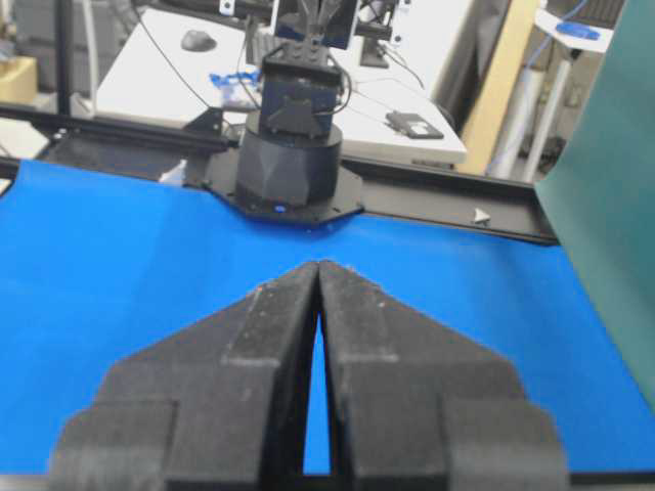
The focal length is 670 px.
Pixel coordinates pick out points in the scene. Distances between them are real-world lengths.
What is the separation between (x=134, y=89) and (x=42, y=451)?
0.795 m

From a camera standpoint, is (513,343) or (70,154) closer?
(513,343)

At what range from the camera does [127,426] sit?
0.080m

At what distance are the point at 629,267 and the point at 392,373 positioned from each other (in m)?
0.614

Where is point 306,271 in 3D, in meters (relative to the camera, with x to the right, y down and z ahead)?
(-0.004, 0.004, 0.143)

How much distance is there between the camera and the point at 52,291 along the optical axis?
592 millimetres

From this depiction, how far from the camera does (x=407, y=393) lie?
84 millimetres

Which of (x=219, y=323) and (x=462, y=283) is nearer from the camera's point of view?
(x=219, y=323)

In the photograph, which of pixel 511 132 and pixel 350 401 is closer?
pixel 350 401

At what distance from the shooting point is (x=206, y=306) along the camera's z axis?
61.1 centimetres

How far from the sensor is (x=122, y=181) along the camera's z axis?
79.1 cm

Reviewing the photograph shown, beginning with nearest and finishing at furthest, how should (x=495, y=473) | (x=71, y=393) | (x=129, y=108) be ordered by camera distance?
(x=495, y=473), (x=71, y=393), (x=129, y=108)

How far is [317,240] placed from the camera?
0.748m

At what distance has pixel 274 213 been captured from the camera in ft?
2.495

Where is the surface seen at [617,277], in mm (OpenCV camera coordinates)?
(290, 22, 656)

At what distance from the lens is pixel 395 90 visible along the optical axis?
4.700ft

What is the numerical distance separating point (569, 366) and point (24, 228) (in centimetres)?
55.2

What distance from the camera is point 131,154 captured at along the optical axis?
88.1 centimetres

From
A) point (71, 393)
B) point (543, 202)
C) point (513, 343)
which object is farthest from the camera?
point (543, 202)

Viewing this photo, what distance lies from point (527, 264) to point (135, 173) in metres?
0.494

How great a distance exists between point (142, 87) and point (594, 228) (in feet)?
2.535

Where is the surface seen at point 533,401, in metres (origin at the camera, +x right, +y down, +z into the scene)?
(0.183, 0.128, 0.578)

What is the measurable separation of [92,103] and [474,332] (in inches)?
26.84
